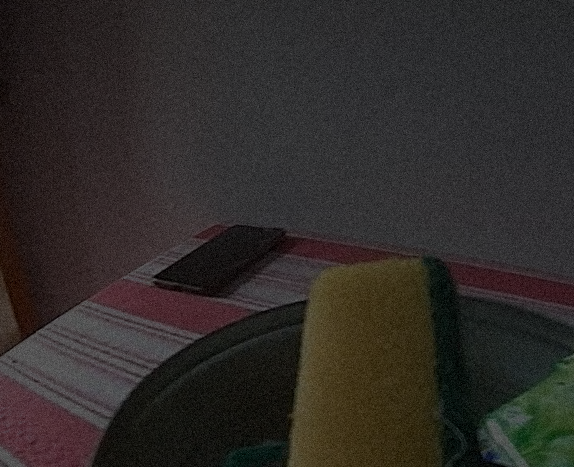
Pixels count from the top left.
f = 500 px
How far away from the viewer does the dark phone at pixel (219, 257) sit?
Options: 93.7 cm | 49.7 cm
49.7 cm
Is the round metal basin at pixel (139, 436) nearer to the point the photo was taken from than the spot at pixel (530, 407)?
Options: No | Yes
No
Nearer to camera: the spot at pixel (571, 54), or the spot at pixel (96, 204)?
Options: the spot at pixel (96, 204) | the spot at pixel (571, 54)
the spot at pixel (571, 54)
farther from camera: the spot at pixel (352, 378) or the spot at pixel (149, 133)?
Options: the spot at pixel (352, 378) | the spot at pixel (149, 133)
the spot at pixel (149, 133)
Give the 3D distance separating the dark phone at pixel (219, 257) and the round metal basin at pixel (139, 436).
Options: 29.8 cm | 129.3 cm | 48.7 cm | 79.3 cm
29.8 cm
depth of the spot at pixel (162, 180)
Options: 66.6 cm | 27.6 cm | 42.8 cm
66.6 cm
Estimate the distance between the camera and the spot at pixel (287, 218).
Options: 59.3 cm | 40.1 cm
59.3 cm
